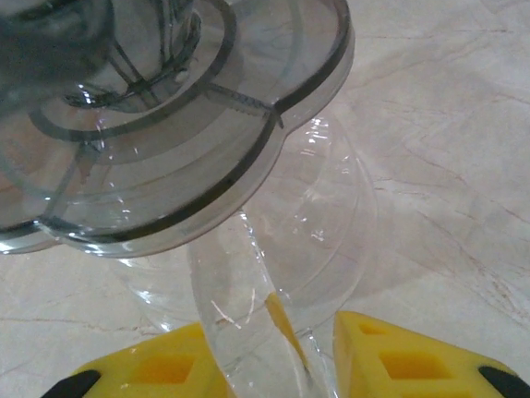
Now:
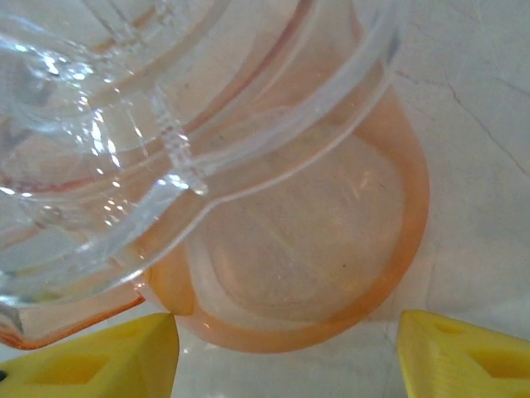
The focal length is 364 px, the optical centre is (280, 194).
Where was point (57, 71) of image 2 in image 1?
out of view
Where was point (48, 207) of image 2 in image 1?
out of view
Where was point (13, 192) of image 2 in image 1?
out of view
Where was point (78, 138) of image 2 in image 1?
out of view
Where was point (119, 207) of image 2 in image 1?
out of view
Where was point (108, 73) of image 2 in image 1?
out of view
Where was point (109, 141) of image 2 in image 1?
out of view
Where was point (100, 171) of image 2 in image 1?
out of view
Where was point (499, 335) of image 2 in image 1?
on the gripper
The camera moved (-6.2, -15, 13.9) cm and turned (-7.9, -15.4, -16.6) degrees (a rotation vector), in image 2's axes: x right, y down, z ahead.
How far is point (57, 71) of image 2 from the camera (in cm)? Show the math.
Match in image 1: out of view, so can't triangulate
Estimated depth ≈ 23.0 cm
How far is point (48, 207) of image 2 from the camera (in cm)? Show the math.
Match in image 1: out of view, so can't triangulate
Estimated depth ≈ 18.2 cm
